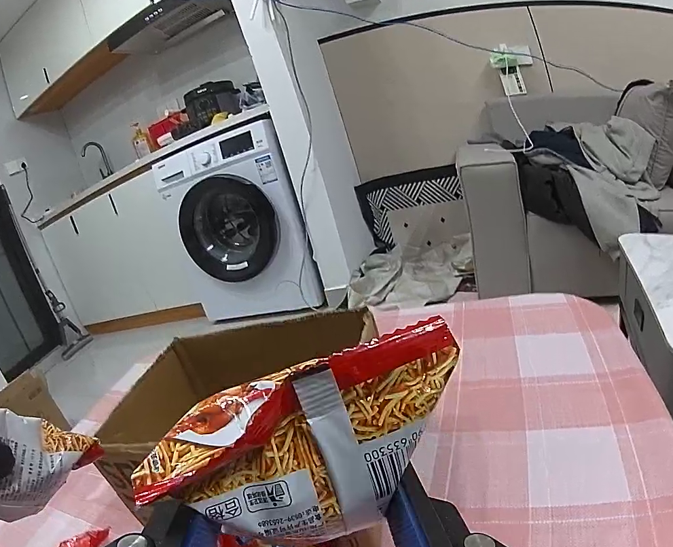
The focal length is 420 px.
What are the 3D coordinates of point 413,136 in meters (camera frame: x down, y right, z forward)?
(-0.715, 0.394, 2.044)

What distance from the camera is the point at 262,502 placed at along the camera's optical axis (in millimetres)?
85

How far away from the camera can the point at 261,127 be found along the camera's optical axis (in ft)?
5.562

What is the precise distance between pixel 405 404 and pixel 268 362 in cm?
30.4

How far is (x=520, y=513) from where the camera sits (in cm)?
23.4

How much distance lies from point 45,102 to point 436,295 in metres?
2.792

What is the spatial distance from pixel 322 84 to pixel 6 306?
7.772 ft

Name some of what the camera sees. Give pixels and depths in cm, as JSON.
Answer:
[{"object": "box", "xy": [231, 363], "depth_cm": 39.3}]

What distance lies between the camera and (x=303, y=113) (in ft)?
5.522

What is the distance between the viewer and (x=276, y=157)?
5.708 feet

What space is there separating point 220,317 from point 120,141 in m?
1.421

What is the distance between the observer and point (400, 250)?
7.222 ft

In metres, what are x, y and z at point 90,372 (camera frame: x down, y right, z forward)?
(0.505, -1.387, 2.010)

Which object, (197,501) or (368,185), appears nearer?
(197,501)

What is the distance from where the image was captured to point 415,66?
1.906 metres

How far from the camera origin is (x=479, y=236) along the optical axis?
1397 millimetres

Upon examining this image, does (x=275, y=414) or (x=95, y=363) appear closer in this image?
(x=275, y=414)

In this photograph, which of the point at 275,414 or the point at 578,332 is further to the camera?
the point at 578,332
